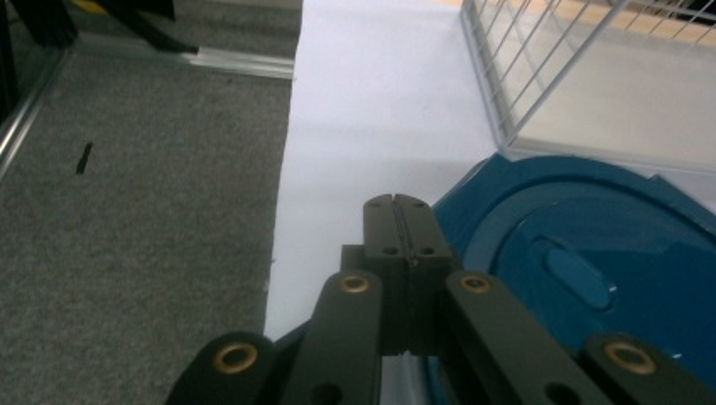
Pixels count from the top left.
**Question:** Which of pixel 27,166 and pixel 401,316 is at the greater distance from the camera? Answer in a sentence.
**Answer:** The more distant is pixel 27,166.

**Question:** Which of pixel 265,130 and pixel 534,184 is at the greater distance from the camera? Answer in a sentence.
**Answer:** The more distant is pixel 265,130.

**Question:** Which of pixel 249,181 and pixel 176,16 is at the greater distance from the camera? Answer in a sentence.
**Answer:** The more distant is pixel 176,16.

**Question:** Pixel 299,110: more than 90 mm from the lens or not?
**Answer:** yes

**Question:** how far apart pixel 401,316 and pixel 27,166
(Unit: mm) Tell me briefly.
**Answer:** Roughly 1201 mm in a straight line.

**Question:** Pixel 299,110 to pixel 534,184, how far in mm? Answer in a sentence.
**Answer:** That's roughly 147 mm.

